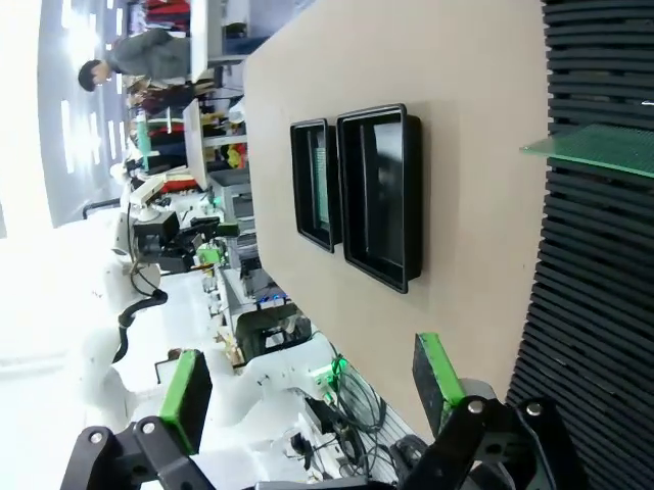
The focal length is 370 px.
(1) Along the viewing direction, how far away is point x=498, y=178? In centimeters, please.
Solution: 27.2 cm
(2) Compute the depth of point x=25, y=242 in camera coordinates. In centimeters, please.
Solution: 311.1 cm
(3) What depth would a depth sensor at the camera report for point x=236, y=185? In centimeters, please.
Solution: 248.5 cm
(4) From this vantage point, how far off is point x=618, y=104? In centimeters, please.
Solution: 14.9 cm
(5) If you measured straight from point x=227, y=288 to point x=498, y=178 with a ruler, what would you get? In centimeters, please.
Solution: 260.1 cm
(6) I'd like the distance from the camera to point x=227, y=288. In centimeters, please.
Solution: 269.2 cm
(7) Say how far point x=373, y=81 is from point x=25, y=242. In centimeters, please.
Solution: 435.7 cm
